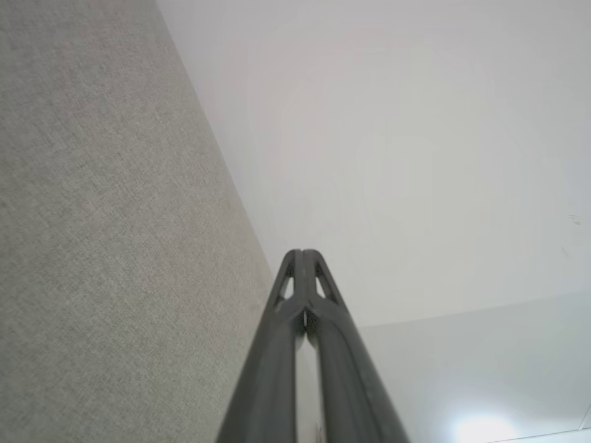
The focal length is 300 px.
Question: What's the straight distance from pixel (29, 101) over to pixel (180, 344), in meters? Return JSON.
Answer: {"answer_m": 0.175}

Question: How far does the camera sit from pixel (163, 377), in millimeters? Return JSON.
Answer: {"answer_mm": 201}

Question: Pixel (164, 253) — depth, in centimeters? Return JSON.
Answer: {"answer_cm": 22.6}

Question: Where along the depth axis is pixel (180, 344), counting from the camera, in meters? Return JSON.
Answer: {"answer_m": 0.221}

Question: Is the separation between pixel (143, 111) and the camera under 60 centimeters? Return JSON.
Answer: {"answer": true}

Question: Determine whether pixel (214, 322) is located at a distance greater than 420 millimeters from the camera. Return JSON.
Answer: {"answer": false}

